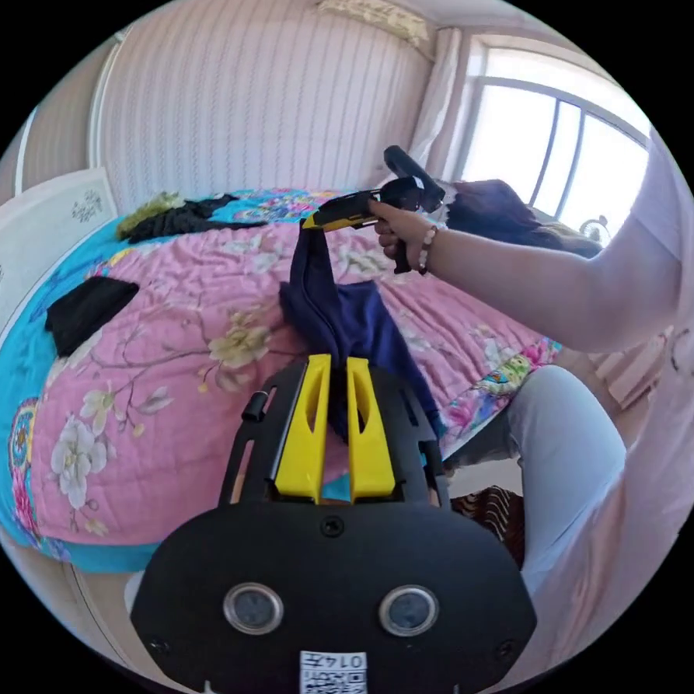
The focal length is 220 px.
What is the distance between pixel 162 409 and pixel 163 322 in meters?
0.166

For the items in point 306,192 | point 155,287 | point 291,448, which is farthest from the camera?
point 306,192

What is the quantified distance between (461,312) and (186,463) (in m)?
0.548

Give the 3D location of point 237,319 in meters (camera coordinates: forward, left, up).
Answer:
(0.323, 0.176, 0.045)

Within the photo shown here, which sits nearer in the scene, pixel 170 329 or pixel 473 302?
pixel 170 329

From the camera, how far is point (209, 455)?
18.4cm

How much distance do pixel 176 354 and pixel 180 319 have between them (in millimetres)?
74

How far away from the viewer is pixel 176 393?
21.9cm

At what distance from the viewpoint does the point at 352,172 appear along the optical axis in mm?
1643

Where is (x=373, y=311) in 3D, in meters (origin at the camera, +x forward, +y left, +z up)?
(0.372, -0.045, 0.062)

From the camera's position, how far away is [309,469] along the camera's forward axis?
6.4cm

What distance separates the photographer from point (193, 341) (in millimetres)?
274

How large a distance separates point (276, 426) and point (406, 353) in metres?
0.262

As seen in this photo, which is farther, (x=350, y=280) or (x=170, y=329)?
(x=350, y=280)

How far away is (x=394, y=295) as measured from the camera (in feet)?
1.498

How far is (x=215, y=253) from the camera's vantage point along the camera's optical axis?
47.8cm

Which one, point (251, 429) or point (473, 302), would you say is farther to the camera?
point (473, 302)

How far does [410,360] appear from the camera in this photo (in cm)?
30.4

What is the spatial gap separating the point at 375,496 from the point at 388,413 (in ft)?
0.110

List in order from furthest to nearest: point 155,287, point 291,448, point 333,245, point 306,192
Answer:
point 306,192, point 333,245, point 155,287, point 291,448

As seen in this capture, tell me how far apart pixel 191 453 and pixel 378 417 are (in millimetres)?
218

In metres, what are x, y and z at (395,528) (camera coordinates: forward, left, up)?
(0.043, -0.013, -0.046)

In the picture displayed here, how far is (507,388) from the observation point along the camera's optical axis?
0.351 m
